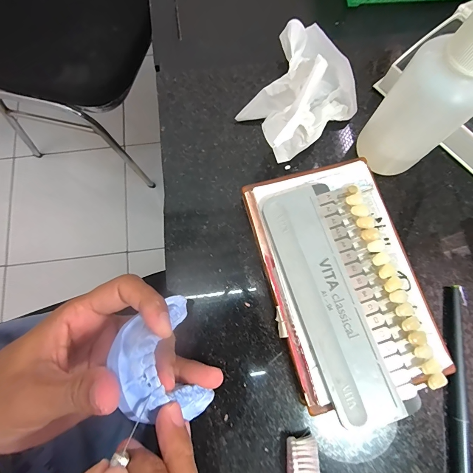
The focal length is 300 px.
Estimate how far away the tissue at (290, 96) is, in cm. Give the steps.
Endpoints: (236, 121), (325, 33)
Physical span ~ 9.8 cm
Span in pixels = sqrt((325 - 236)**2 + (121 - 33)**2) = 125 px
Distance from the camera = focal length * physical span / span in pixels = 300 * 9.8 / 125 = 23.5 cm
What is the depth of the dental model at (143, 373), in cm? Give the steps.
Endpoints: (165, 298), (199, 415)
Physical span ~ 6.8 cm
Span in pixels = sqrt((199 - 165)**2 + (415 - 298)**2) = 122 px
Distance from the camera = focal length * physical span / span in pixels = 300 * 6.8 / 122 = 16.7 cm
